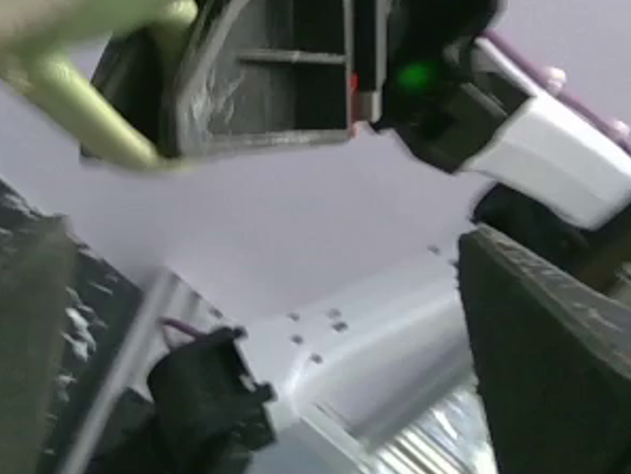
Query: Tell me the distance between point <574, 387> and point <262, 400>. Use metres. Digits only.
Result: 0.452
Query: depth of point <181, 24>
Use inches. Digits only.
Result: 7.5
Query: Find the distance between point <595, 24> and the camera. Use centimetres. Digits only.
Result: 75.4
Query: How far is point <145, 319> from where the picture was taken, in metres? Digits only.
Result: 0.790
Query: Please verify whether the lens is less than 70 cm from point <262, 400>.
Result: Yes.
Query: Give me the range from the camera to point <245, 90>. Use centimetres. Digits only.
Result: 20.3
